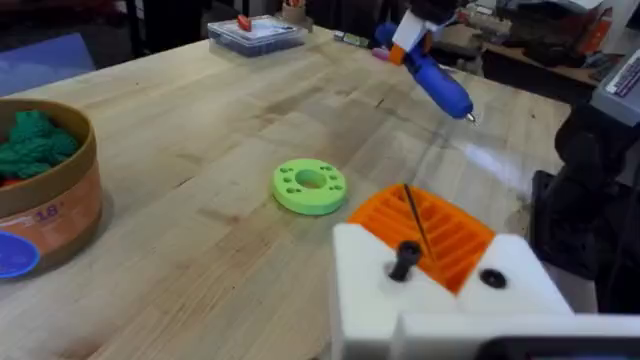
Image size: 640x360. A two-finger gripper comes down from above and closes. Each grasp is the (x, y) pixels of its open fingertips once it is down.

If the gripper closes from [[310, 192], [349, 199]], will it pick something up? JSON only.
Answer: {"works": true}

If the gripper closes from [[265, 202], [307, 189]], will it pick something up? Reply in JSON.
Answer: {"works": true}

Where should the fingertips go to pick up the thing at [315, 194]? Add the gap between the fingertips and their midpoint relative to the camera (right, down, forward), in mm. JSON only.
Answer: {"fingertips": [[290, 223], [310, 188]], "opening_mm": 69, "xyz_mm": [-18, 24, 417]}

